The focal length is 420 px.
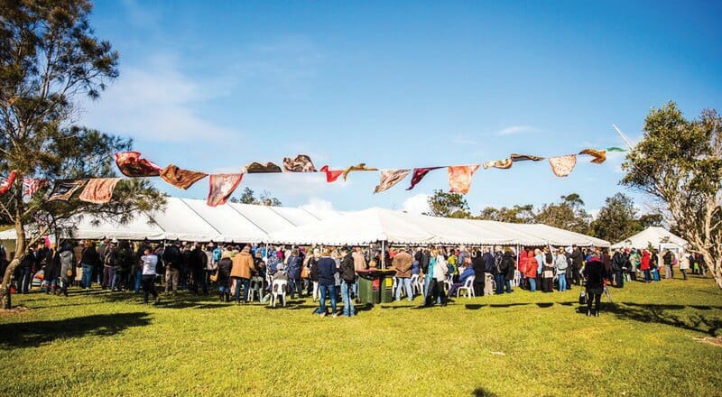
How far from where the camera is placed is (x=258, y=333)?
27.3 ft

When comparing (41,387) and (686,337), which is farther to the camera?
(686,337)

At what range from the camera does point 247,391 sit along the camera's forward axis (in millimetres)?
5078

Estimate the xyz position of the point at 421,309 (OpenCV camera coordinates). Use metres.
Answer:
(1.70, 3.13, 11.93)

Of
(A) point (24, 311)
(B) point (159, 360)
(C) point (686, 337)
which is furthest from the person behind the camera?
(A) point (24, 311)

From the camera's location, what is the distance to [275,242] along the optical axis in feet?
67.5

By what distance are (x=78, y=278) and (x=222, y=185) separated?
33.8ft

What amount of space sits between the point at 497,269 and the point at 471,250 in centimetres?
577

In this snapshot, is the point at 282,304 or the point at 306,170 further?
the point at 282,304

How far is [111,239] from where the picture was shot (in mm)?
18875

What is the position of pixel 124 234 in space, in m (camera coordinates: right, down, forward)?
(-10.92, 1.64, 19.41)

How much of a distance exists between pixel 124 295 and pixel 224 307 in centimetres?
445

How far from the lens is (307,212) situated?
3181 centimetres

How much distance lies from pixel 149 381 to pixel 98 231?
16.2m

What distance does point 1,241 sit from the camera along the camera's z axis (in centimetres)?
1684

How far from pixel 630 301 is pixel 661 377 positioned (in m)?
9.15

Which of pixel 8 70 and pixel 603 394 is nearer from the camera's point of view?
pixel 603 394

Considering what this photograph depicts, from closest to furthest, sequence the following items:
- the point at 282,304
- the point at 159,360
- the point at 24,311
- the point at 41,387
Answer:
the point at 41,387 → the point at 159,360 → the point at 24,311 → the point at 282,304

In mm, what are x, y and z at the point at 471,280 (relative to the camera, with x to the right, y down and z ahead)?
(4009, 2962, 15273)

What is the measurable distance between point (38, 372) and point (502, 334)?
7.68 metres

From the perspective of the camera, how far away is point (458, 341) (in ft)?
25.5

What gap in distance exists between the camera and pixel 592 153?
358 inches

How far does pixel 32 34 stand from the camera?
10.3 meters
